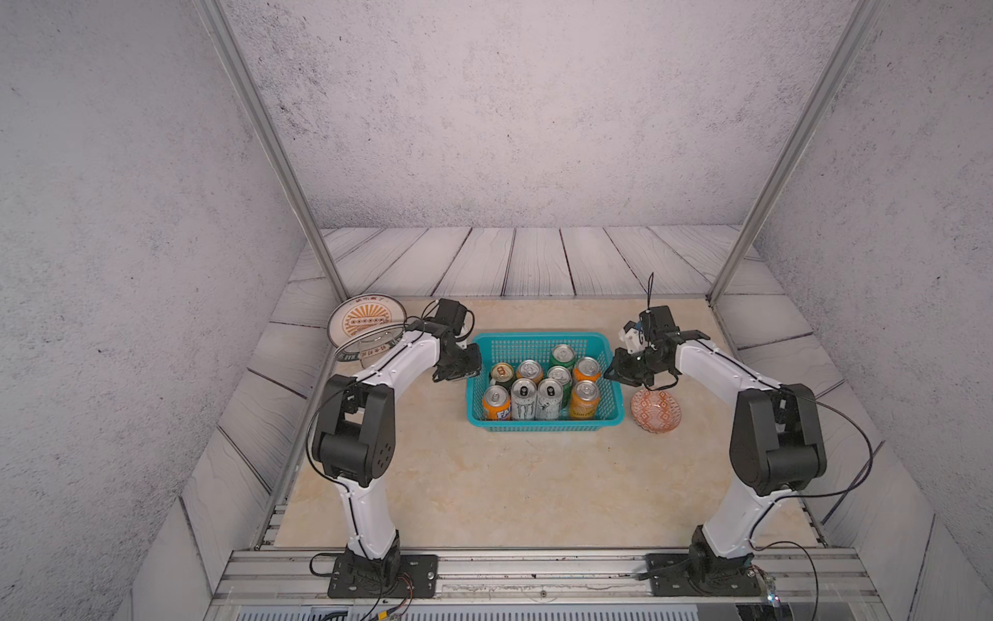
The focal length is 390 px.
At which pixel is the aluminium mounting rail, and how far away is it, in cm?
(461, 578), 75.7 cm
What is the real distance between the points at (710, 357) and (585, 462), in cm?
41.2
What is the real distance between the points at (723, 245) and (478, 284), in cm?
72.6
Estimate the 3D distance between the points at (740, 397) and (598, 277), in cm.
74.1
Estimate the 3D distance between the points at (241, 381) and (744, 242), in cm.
128.0
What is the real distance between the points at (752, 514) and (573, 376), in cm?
44.8
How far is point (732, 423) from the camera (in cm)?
53.1
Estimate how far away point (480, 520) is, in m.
0.815
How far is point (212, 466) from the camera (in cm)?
71.6
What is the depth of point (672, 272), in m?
1.200
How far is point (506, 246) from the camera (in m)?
1.121
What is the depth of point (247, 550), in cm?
82.2
